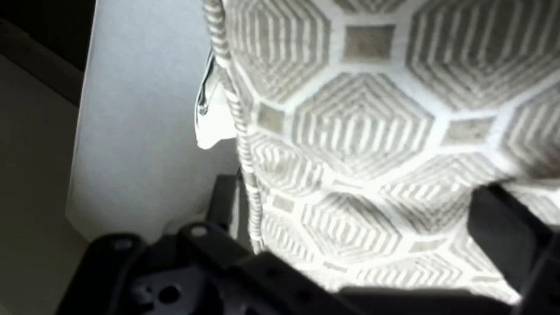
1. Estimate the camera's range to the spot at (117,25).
45.9 centimetres
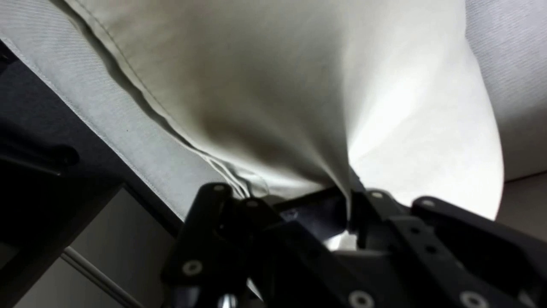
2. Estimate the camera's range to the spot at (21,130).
105.5 centimetres
